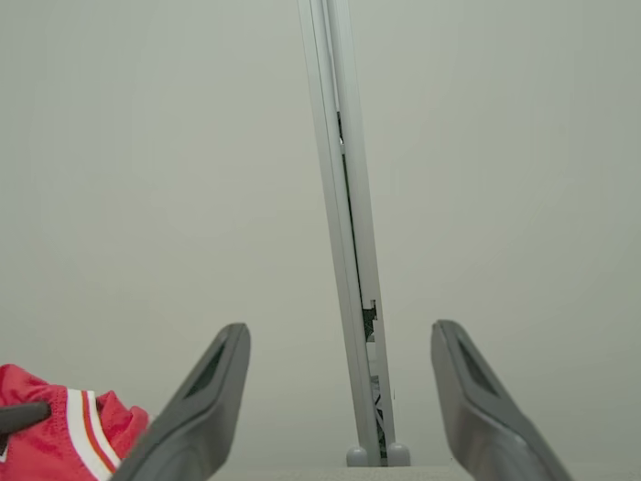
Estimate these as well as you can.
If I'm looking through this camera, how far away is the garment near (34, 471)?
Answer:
21cm
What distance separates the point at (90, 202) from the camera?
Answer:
81cm
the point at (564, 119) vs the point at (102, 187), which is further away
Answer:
the point at (102, 187)
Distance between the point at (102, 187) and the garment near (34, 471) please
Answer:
67cm
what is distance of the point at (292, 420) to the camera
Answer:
78cm
